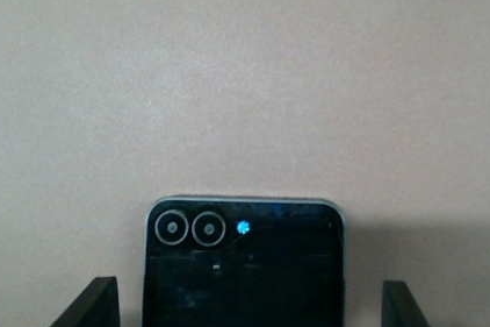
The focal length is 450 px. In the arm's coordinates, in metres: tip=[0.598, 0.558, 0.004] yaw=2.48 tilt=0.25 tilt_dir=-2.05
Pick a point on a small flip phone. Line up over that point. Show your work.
Small flip phone: pixel (244, 312)
Where the gripper would land: (254, 291)
Gap right in the image ≈ -0.003 m
Gap up in the image ≈ -0.006 m
Image right, in the arm's axes = (cos(yaw), sin(yaw)) = (cos(2.48), sin(2.48)) = (-0.789, 0.614)
Image up, in the arm's axes = (-sin(yaw), cos(yaw)) = (-0.614, -0.789)
Move = gap right × image right + gap up × image up = -0.003 × (-0.789, 0.614) + (-0.006) × (-0.614, -0.789) = (0.006, 0.003) m
New position = tip + move = (0.598, 0.558) + (0.006, 0.003) = (0.604, 0.561) m
Distance to move = √(0.006² + 0.003²) = 0.007 m
Lined up already (within 0.02 m)? 0.007 < 0.02, so yes
